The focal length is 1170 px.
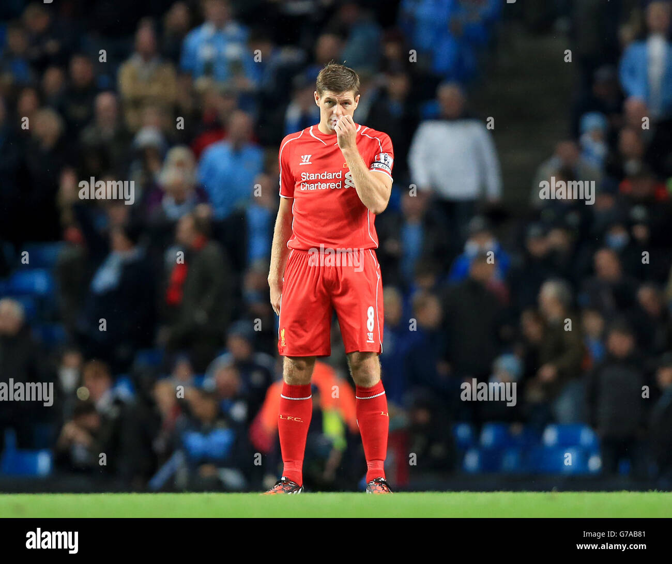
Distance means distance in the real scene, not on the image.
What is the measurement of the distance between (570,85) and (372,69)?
2294mm

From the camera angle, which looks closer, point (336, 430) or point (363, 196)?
point (363, 196)

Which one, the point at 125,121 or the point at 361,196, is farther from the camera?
the point at 125,121

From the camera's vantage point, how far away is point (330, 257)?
6332 millimetres

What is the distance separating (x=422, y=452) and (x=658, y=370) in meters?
2.23

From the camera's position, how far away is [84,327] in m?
11.3

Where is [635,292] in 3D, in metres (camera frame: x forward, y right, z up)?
(10.98, 2.80, -0.10)

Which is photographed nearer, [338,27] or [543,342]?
[543,342]

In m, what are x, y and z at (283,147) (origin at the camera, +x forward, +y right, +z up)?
(6.62, -0.30, 0.76)

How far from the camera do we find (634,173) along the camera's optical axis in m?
11.6

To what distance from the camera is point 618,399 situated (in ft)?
33.8

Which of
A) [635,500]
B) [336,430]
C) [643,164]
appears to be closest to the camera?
[635,500]

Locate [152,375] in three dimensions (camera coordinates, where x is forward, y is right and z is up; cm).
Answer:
(1088, -170, -87)

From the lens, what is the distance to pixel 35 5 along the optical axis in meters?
13.3

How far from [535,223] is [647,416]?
7.32ft

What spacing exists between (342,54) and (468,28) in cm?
156

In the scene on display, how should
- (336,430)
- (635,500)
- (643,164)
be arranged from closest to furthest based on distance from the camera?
(635,500)
(336,430)
(643,164)

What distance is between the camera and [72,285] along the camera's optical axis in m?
11.5

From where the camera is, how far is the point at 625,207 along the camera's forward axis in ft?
37.3

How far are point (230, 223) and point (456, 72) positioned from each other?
10.6 feet

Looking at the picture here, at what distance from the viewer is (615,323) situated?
422 inches

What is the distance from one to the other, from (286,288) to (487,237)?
5079 mm

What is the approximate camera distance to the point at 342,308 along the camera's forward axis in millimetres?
6332
